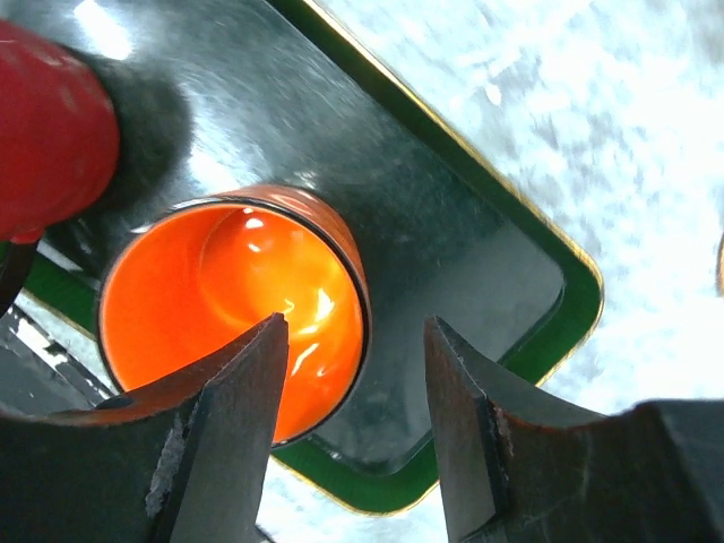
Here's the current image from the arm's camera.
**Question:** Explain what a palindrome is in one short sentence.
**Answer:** A palindrome is a word or phrase that reads the same forwards and backwards.

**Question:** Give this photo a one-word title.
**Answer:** Gripping

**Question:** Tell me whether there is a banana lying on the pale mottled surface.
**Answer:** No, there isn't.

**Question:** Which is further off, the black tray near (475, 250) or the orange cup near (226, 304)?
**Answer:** black tray

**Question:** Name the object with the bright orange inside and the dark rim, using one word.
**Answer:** Cup

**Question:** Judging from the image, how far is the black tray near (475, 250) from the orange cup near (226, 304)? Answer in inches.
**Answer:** 5

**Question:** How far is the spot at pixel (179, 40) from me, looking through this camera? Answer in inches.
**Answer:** 8

